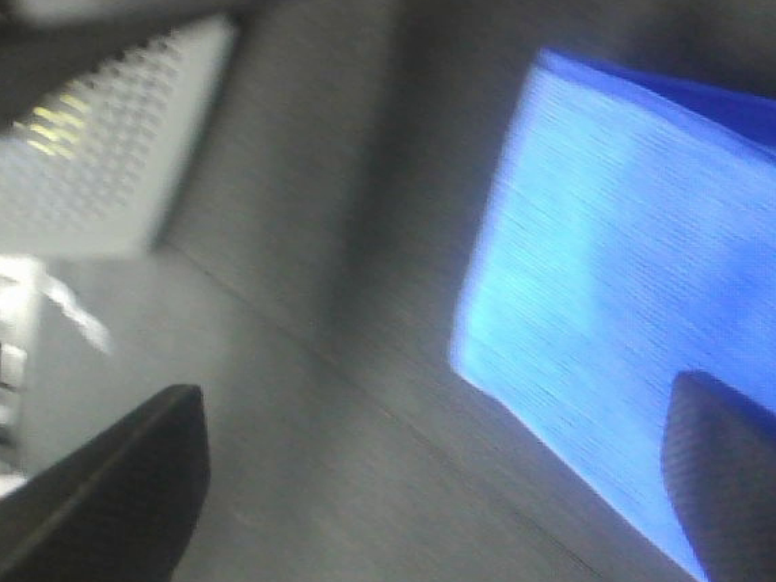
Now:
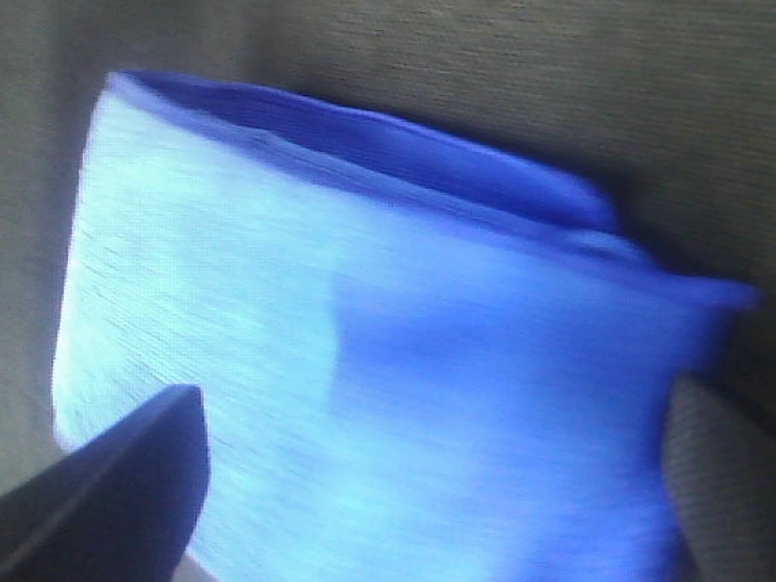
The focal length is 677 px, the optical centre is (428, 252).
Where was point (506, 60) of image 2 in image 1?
out of view
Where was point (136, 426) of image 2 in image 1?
on the gripper
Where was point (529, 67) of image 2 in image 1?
out of view
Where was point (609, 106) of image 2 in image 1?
out of view
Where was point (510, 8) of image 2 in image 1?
out of view
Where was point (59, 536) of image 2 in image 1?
on the gripper
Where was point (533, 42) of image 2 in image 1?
out of view
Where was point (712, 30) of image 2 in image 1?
out of view
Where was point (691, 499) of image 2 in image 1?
on the gripper
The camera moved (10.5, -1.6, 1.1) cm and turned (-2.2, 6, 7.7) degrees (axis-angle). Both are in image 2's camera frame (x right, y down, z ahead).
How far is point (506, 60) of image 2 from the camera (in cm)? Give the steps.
In image 1: out of view, so can't triangulate
Estimated depth ≈ 13.0 cm
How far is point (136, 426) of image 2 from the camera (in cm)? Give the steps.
In image 1: it moves with the camera, so can't triangulate
Estimated depth ≈ 9.9 cm
